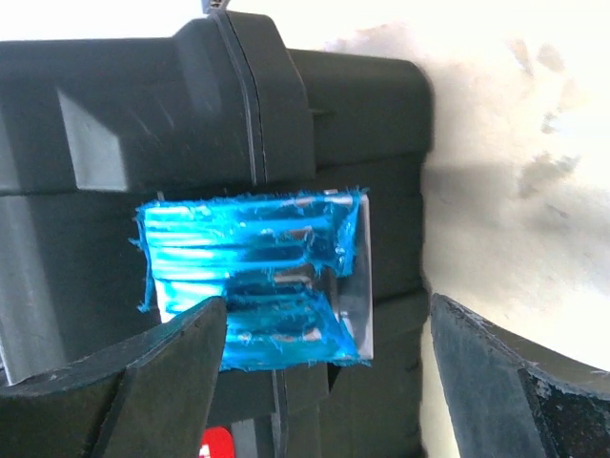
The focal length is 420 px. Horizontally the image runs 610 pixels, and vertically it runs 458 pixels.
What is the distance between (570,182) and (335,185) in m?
0.096

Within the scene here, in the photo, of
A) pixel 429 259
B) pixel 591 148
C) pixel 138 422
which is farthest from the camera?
pixel 429 259

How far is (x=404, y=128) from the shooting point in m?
0.208

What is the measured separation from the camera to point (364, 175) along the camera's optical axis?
202 millimetres

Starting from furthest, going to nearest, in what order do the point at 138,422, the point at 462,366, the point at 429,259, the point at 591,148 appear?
the point at 429,259 > the point at 591,148 > the point at 462,366 > the point at 138,422

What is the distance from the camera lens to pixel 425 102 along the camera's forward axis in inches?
8.36

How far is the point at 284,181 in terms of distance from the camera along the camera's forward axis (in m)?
0.162

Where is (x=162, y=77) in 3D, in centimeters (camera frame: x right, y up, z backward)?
(-5.1, 5.4, -15.2)

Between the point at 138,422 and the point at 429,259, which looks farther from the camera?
the point at 429,259

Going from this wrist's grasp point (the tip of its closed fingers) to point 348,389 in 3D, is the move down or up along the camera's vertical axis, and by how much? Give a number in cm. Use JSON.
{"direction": "down", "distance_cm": 6.0}

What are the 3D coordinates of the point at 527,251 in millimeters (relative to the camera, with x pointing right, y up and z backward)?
(98, -10, -175)

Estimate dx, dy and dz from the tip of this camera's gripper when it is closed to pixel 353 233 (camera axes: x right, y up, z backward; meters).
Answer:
(0.010, 0.027, -0.003)

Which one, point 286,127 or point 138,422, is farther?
point 286,127

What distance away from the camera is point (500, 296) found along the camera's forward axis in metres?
0.192

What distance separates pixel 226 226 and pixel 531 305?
13.7 cm

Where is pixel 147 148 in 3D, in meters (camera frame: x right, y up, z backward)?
(-0.055, 0.028, -0.147)

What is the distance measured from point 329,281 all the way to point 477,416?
0.232 ft

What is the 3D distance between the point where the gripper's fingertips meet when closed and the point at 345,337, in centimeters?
1.7

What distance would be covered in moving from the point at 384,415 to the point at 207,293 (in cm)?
15.4

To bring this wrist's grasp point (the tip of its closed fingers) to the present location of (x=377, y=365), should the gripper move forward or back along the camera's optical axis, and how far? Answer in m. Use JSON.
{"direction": "forward", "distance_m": 0.085}

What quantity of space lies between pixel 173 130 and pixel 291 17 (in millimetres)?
260

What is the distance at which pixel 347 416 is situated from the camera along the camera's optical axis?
229mm

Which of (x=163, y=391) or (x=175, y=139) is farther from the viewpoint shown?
(x=175, y=139)

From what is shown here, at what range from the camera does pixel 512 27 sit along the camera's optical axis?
0.166m

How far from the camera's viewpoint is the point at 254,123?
153 millimetres

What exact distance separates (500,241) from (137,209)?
0.512 feet

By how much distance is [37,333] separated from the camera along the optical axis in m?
0.160
